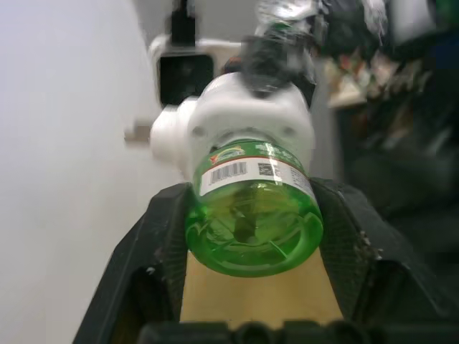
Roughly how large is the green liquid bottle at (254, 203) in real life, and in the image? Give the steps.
Actual size ≈ 4.7 cm
Opposite edges: (254, 141), (254, 276)
Apparent size = 276 - 141 = 135 px
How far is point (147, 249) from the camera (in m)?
0.065
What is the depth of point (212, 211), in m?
0.082
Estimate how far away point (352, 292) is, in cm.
7.0
